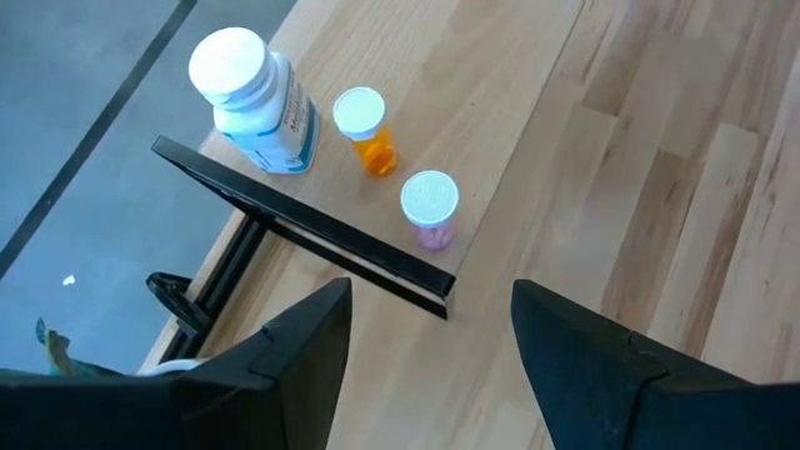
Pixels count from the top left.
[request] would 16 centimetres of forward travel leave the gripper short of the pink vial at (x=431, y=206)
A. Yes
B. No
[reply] B
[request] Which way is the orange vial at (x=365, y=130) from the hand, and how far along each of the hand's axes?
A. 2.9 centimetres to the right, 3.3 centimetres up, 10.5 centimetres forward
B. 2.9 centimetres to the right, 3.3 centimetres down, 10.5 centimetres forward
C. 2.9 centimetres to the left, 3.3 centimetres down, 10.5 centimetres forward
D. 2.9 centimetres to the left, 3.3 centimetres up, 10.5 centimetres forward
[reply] D
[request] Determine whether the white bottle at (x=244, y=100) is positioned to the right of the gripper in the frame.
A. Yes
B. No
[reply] B
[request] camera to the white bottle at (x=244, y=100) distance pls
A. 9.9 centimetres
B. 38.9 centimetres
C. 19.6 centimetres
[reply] C
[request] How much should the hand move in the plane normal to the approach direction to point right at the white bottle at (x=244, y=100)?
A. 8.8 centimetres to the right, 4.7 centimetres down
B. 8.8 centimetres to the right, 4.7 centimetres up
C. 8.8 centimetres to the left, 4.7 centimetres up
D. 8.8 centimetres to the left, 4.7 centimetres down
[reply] C
